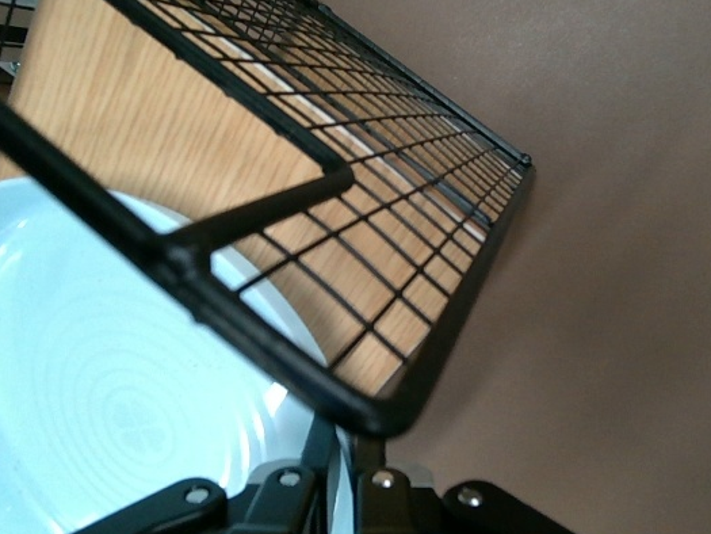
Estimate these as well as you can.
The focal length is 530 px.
Operator: Less than 10cm from the camera: is that where the point at <549, 420> is? Return a boolean.
Robot: False
Operator: Range to the point at <115, 492>?
Robot: 22.2cm.
Operator: Estimate the distance that separates the point at <499, 240> and the plate at <75, 400>.
Robot: 17.7cm.
Operator: how far is the point at <251, 96> from the point at <549, 420> in real life
Robot: 28.1cm.
Operator: Camera distance of the point at <146, 506>?
Robot: 11.2cm.
